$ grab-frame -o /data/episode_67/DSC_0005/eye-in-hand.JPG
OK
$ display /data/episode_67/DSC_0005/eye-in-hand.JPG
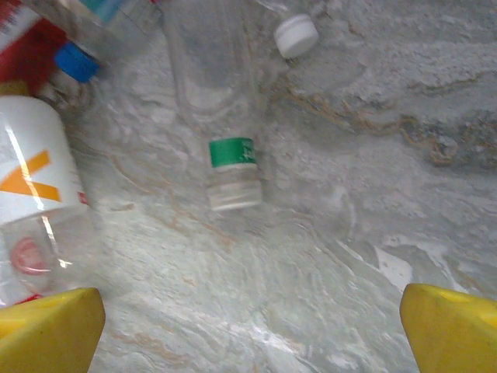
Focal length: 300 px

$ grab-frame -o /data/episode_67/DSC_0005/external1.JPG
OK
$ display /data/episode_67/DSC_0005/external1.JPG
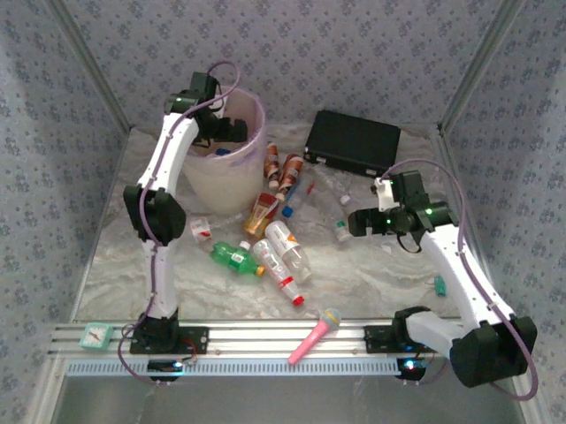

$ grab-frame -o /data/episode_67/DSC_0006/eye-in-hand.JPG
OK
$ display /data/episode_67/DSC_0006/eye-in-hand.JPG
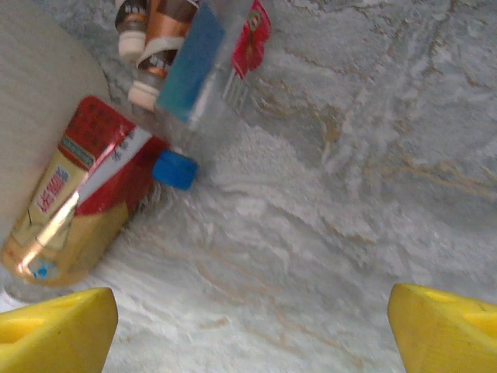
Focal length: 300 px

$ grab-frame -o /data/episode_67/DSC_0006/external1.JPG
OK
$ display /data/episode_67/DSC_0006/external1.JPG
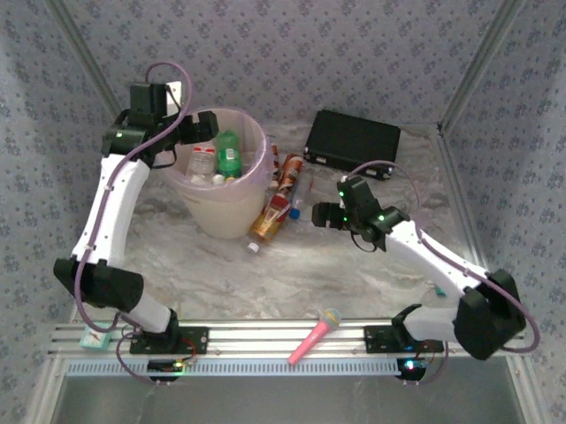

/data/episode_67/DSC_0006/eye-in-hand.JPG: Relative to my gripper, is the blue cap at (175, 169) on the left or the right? Left, I think.
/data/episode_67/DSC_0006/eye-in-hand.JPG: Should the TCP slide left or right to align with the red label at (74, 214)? Left, no doubt.
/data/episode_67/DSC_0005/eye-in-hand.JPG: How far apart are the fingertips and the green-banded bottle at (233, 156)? Approximately 5.3in.
